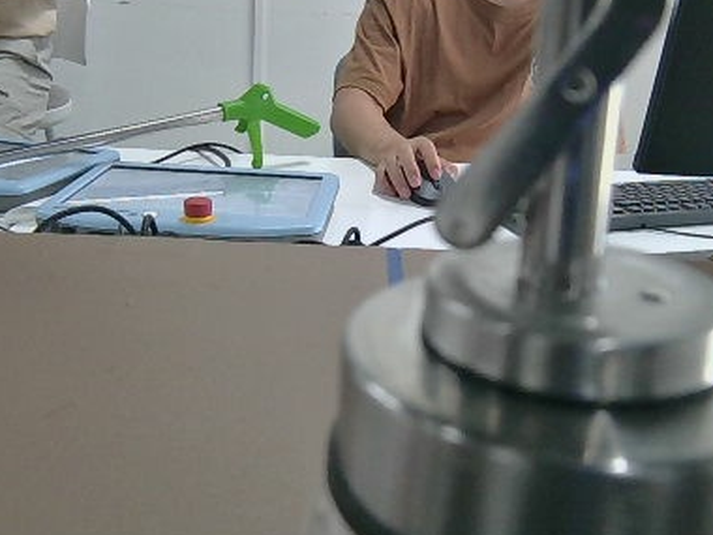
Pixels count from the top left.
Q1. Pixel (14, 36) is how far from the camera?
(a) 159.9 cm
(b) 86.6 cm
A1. (a)

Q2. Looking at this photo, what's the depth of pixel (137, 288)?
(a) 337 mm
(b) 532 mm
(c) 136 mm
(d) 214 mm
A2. (b)

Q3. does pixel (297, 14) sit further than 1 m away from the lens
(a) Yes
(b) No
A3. (a)

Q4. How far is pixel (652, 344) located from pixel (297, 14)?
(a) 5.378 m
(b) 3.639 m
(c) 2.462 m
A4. (c)

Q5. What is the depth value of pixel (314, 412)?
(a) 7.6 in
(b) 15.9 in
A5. (b)

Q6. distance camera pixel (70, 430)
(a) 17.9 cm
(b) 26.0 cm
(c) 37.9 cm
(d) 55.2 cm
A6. (c)

